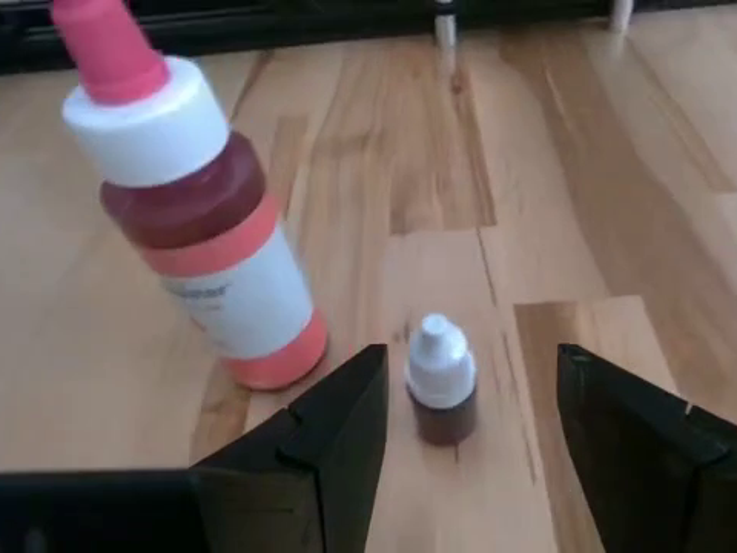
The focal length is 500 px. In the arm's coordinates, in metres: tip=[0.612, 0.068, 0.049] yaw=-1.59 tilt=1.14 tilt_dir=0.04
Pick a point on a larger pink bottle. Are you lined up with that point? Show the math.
Larger pink bottle: at (192, 231)
Where the gripper would land, going straight down: (481, 396)
Error right in the picture ~ -0.058 m
Error up in the picture ~ 0.017 m
Picture right, in the arm's axes = (cos(yaw), sin(yaw)) = (cos(-1.59), sin(-1.59)) = (-0.019, -1.000)
Picture up, in the arm's axes = (-sin(yaw), cos(yaw)) = (1.000, -0.019)
Move = error right * picture right + error up * picture up = -0.058 * (-0.019, -1.000) + 0.017 * (1.000, -0.019) = (0.018, 0.058) m
New position = tip + move = (0.612, 0.068) + (0.018, 0.058) = (0.630, 0.126) m
Length of the move = sqrt(0.018**2 + 0.058**2) = 0.061 m
Lined up (within 0.02 m)? 0.061 >= 0.02, so no
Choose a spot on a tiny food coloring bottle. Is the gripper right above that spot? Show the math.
Tiny food coloring bottle: at (441, 384)
Where the gripper would land, going straight down: (481, 396)
Error right in the picture ~ -0.009 m
Error up in the picture ~ 0.000 m
Picture right, in the arm's axes = (cos(yaw), sin(yaw)) = (cos(-1.59), sin(-1.59)) = (-0.019, -1.000)
Picture up, in the arm's axes = (-sin(yaw), cos(yaw)) = (1.000, -0.019)
Move = error right * picture right + error up * picture up = -0.009 * (-0.019, -1.000) + 0.000 * (1.000, -0.019) = (0.000, 0.009) m
New position = tip + move = (0.612, 0.068) + (0.000, 0.009) = (0.612, 0.077) m
Length of the move = sqrt(0.000**2 + 0.009**2) = 0.009 m
Lined up (within 0.02 m)? 0.009 < 0.02, so yes
